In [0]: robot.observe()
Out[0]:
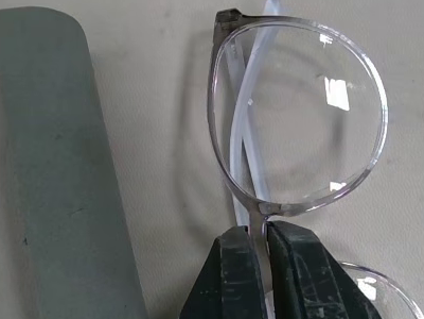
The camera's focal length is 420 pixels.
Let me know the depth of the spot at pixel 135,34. 5.6 inches
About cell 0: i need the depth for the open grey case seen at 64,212 4.0 inches
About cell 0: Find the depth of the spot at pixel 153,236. 5.0 inches
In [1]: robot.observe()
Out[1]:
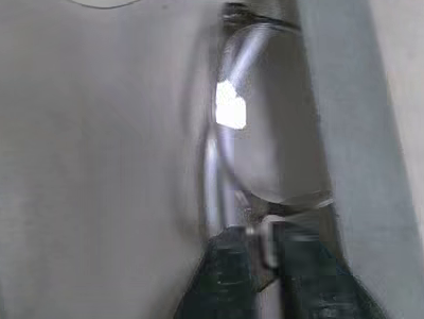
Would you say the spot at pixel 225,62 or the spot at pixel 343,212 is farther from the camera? The spot at pixel 225,62
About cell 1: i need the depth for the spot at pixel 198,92 5.1 inches
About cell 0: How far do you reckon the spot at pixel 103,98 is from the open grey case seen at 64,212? 1.9 inches
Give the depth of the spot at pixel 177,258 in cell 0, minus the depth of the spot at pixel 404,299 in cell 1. 1.3 inches
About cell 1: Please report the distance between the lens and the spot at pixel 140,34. 5.5 inches
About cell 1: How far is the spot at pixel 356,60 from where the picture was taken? 4.2 inches
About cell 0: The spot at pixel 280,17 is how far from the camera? 4.8 inches
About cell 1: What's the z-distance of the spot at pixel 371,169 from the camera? 3.9 inches
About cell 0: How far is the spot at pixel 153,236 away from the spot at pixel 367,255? 2.5 inches
